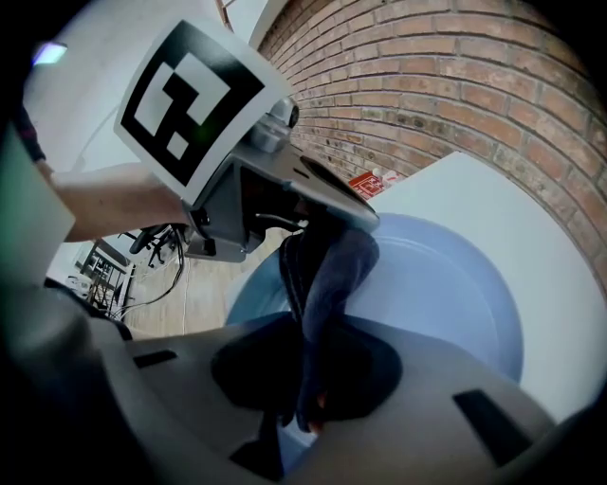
What's the distance from my viewpoint to the dark cloth at column 327, row 276? Give it in centimeters. Answer: Roughly 9.9 cm from the viewpoint.
I'd like the distance from the camera to the surface at column 199, row 272. Give it in centimeters. Answer: It's about 146.6 cm away.
Judging by depth only, is the surface at column 400, row 157 nearer to the viewer than the surface at column 433, row 236? Return a boolean. Answer: false
Is the surface at column 198, row 263 or is the surface at column 352, row 209 the farther one from the camera? Answer: The surface at column 198, row 263 is further.
